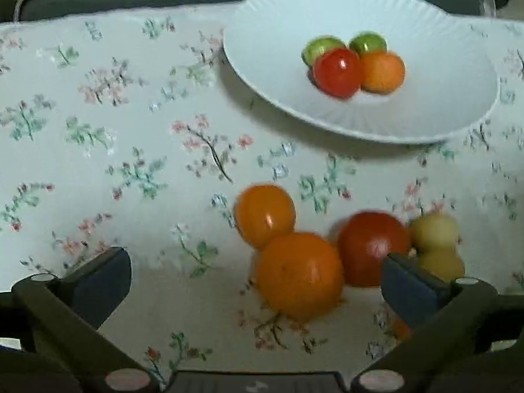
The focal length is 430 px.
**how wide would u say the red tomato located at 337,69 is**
3.6 centimetres

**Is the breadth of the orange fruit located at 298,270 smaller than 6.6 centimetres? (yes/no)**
yes

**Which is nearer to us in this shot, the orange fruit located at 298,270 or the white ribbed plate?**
the orange fruit

